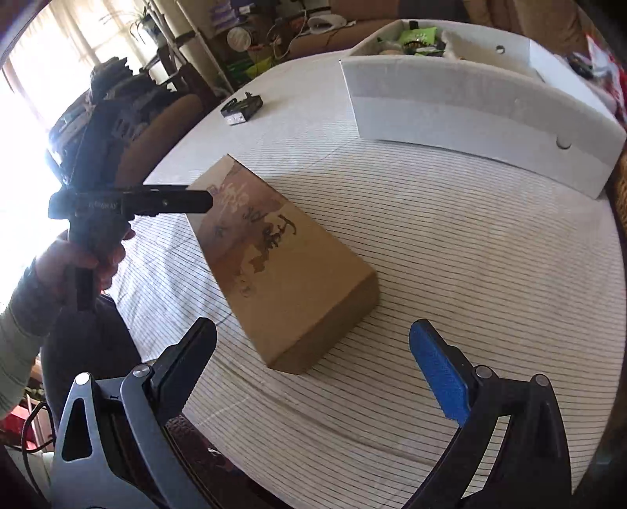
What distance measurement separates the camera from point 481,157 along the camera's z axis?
194 mm

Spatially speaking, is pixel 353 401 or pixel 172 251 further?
pixel 172 251

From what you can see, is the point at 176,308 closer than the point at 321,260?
No

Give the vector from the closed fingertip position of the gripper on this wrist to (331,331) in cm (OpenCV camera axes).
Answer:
(1.1, 1.0, 0.7)

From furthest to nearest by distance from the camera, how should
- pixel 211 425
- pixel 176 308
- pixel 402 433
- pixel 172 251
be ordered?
pixel 172 251 > pixel 176 308 > pixel 211 425 > pixel 402 433

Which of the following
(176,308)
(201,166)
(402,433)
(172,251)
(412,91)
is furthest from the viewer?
(201,166)

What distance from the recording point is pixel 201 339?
89mm

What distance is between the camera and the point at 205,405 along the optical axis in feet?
0.513

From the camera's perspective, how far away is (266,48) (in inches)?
44.24

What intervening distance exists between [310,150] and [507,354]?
292 mm

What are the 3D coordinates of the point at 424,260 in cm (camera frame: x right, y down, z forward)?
(8.5, 0.6, 16.7)

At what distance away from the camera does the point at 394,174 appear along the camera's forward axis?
0.723 ft

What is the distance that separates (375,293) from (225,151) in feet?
1.164

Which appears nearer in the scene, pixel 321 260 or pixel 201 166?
pixel 321 260

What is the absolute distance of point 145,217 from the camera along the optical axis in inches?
14.29

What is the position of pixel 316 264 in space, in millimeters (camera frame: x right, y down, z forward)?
(3, 7, 137)

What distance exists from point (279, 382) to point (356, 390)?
0.054m

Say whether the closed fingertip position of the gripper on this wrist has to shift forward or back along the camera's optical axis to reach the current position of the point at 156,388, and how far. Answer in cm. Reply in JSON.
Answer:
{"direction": "back", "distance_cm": 7.2}

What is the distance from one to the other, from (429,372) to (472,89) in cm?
21.8

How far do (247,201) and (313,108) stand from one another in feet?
0.878

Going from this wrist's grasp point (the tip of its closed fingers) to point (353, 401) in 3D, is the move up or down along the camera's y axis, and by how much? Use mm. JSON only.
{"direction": "down", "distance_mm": 59}

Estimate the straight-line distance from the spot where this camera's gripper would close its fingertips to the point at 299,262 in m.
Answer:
0.034

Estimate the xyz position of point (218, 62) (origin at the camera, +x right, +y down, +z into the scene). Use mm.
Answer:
(-591, -1211, 1102)

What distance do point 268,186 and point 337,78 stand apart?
391 millimetres

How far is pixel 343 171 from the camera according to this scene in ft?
0.800

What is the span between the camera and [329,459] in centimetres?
11.3

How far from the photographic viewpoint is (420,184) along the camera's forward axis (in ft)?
0.669
